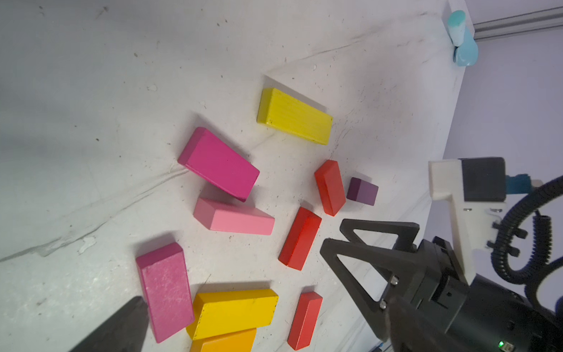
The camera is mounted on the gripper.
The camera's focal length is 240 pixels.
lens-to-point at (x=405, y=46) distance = 373 millimetres
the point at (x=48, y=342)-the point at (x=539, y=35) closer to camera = The point at (x=48, y=342)
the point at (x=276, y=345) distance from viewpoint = 292 millimetres
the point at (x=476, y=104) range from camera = 633 millimetres
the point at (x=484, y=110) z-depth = 622 millimetres
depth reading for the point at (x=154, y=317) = 162 millimetres
